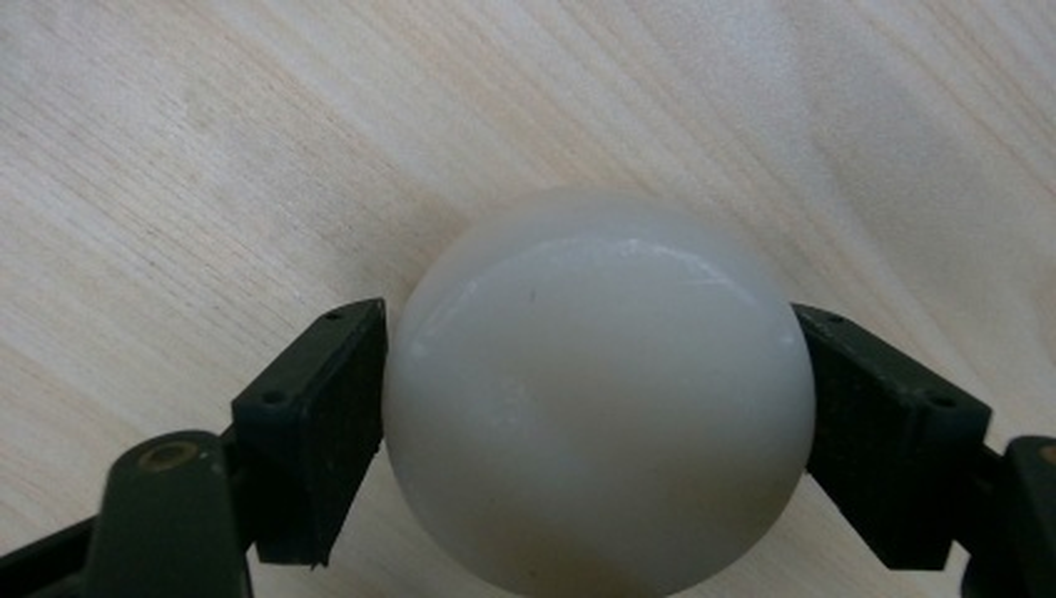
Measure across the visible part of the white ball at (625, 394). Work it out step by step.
Physical span ~ 6.2 cm
Edge pixels: (387, 394), (813, 394)
Apparent span = 813 - 387 = 426 px
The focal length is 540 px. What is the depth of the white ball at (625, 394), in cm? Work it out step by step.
Distance = focal length * physical span / apparent span = 540 * 6.2 / 426 = 7.9 cm
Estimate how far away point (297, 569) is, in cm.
13.5
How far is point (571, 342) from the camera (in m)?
0.07
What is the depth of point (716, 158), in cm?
10.5
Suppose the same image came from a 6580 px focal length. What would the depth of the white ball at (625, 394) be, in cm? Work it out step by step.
Distance = focal length * physical span / apparent span = 6580 * 6.2 / 426 = 95.8 cm
